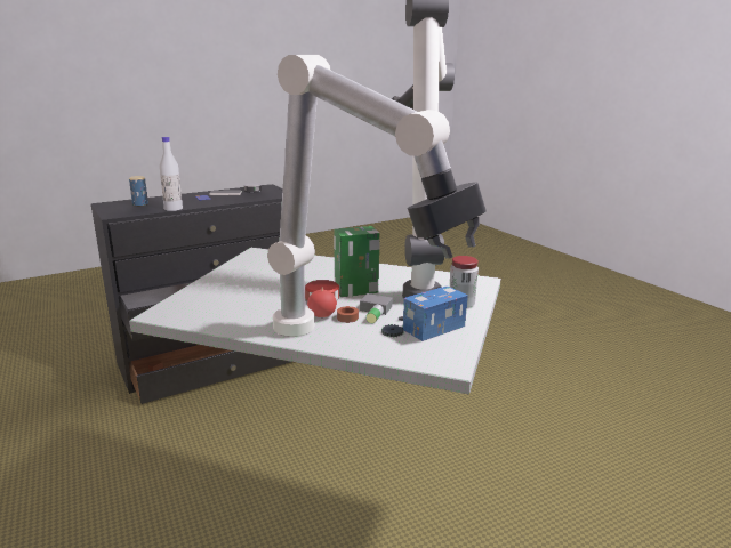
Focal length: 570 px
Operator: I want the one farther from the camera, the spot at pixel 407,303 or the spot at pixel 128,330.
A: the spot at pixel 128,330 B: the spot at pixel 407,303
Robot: A: the spot at pixel 128,330
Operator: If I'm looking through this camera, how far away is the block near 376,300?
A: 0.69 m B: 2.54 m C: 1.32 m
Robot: C: 1.32 m
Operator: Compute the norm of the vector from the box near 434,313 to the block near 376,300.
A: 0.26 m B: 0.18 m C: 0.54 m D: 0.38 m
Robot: B: 0.18 m
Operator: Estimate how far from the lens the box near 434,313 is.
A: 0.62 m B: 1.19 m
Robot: B: 1.19 m
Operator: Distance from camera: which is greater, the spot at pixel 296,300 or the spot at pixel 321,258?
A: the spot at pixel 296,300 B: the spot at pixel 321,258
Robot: B: the spot at pixel 321,258
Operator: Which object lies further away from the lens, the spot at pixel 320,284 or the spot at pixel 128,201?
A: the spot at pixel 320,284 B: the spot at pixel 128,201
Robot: B: the spot at pixel 128,201
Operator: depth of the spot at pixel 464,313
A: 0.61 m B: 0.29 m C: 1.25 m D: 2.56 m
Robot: C: 1.25 m
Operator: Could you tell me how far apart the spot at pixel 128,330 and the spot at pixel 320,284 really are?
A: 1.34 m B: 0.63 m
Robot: A: 1.34 m
